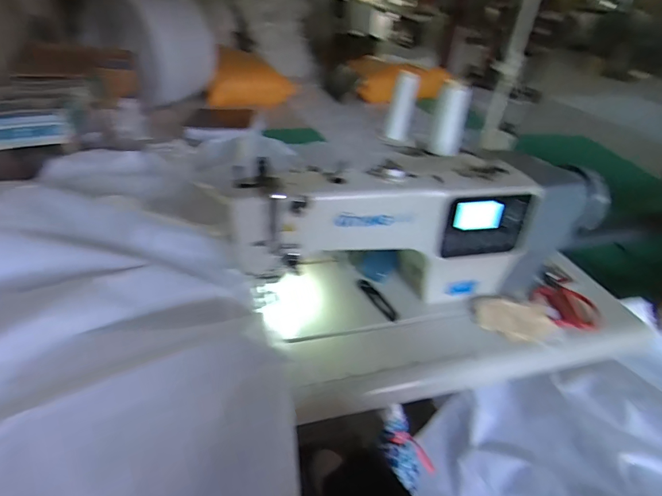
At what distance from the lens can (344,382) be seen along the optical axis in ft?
1.86

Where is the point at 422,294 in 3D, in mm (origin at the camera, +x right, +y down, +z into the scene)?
(160, 81, 675)

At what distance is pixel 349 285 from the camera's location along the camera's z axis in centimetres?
71.4

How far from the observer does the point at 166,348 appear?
1.478 ft

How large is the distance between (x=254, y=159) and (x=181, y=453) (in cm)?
178.8

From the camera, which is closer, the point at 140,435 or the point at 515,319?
the point at 140,435

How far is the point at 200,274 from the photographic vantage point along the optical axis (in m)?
0.59

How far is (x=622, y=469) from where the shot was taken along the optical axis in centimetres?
69.9

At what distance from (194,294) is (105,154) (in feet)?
2.89

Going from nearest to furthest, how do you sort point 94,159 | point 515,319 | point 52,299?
1. point 52,299
2. point 515,319
3. point 94,159

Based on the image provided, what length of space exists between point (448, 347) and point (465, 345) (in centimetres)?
3.2

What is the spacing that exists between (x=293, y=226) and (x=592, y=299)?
0.57 m

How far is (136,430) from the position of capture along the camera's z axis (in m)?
0.41

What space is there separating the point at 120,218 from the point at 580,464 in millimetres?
948

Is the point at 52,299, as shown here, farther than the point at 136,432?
Yes

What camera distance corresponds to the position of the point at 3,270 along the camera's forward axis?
1.838 ft

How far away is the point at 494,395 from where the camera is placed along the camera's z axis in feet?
2.80

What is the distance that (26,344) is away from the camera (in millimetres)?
415

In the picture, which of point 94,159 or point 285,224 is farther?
point 94,159

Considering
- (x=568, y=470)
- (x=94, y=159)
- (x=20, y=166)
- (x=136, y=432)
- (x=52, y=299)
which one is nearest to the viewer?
(x=136, y=432)

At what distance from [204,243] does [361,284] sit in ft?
0.95

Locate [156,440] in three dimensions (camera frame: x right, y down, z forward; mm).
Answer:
(-197, 218, 428)

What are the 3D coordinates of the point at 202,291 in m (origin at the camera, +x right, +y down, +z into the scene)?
(-0.193, 0.064, 0.568)
